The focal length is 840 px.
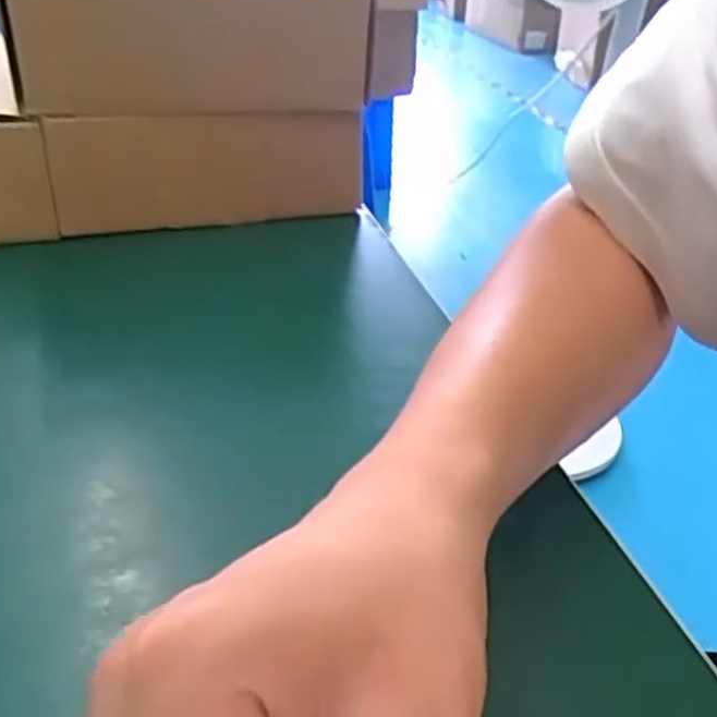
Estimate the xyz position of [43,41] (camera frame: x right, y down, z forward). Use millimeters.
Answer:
(-170, -170, 486)

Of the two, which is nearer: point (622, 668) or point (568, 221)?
point (622, 668)

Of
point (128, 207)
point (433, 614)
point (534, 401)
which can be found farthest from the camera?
point (128, 207)

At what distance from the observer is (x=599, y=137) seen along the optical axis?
321 millimetres

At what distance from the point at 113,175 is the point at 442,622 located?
421 millimetres

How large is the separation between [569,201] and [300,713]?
252mm

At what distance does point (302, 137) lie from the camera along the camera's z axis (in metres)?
0.54

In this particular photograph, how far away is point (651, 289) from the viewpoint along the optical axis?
12.71 inches

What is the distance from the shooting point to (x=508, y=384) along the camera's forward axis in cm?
24.6

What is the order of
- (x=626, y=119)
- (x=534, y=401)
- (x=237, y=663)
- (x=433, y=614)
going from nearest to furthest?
(x=237, y=663) < (x=433, y=614) < (x=534, y=401) < (x=626, y=119)

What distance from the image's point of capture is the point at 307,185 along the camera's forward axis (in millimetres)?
566

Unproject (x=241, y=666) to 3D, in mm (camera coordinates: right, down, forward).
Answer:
(-20, 54, 143)

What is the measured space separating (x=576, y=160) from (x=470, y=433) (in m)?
0.15

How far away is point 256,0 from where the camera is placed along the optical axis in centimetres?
50.0

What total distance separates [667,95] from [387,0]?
102.67 inches

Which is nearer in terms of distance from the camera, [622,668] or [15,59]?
[622,668]

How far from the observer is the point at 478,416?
0.751ft

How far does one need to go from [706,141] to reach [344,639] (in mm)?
206

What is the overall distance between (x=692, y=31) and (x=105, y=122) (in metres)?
0.34

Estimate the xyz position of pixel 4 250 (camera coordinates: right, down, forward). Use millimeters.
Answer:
(-207, -62, 514)

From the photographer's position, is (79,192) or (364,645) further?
(79,192)

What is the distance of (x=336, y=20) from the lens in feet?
1.70

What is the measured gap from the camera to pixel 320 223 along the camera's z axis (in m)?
0.59
